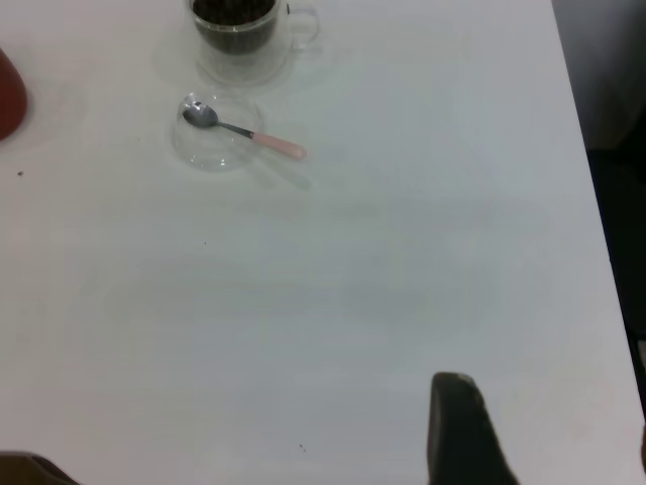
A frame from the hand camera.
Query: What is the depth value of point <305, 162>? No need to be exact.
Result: 57 cm
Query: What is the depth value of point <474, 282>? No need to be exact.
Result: 51 cm
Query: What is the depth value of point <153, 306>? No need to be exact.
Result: 50 cm
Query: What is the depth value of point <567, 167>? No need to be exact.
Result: 56 cm
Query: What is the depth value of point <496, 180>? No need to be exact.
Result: 56 cm
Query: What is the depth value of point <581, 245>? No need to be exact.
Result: 52 cm
